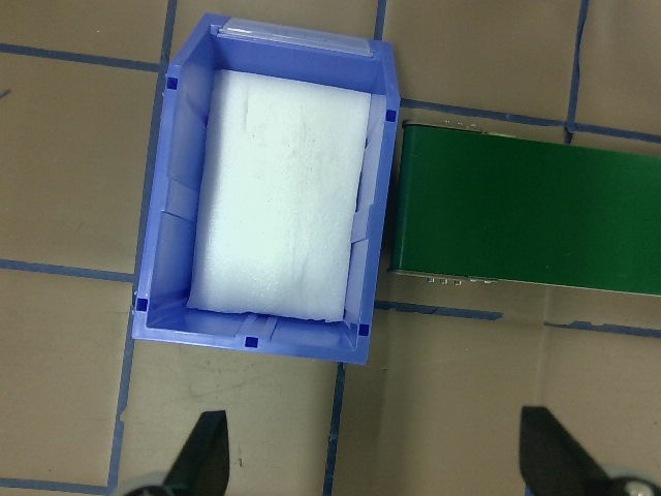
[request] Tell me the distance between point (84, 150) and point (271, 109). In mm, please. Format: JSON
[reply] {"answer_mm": 215}
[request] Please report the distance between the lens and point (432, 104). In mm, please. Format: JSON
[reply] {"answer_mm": 565}
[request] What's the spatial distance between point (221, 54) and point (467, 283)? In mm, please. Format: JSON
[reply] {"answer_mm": 374}
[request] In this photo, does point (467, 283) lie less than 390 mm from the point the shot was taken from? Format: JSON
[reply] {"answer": false}
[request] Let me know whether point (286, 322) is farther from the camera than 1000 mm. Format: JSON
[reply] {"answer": false}
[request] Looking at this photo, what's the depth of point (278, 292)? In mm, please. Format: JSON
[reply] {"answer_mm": 517}
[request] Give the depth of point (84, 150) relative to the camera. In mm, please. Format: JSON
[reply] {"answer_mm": 534}
